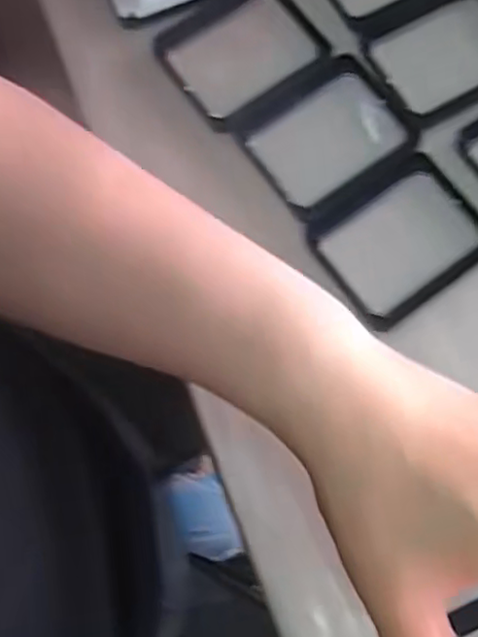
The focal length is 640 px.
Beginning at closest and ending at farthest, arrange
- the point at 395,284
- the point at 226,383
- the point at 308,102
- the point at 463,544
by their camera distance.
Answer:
1. the point at 463,544
2. the point at 226,383
3. the point at 395,284
4. the point at 308,102

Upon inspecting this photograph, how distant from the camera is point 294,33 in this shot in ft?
1.206

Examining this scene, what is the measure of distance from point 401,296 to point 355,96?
115 millimetres

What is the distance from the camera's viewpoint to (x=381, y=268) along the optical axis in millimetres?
320

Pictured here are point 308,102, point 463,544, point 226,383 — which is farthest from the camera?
point 308,102

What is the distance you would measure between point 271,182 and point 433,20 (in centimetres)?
13.7

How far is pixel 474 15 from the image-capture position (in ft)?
1.194

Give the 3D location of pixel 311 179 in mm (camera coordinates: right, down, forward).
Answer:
(38, -72, 338)

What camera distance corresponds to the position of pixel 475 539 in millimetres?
178

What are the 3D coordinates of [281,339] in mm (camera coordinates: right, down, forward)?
(13, 7, 199)

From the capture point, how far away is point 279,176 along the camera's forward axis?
1.122 feet

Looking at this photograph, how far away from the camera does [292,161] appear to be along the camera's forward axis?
0.342 meters

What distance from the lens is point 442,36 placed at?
362 millimetres

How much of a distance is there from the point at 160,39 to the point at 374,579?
1.013 feet

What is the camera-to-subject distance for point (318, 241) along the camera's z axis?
0.326 m

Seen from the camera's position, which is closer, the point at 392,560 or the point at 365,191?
the point at 392,560

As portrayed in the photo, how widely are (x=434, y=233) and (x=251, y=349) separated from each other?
164mm

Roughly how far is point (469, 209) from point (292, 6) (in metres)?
0.154

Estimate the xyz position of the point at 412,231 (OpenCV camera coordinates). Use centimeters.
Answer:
(8.9, -4.4, 32.4)

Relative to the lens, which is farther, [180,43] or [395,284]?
[180,43]

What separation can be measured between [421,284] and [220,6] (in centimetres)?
19.7

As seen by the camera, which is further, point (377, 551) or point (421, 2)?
point (421, 2)

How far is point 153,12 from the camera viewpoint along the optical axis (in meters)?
0.379
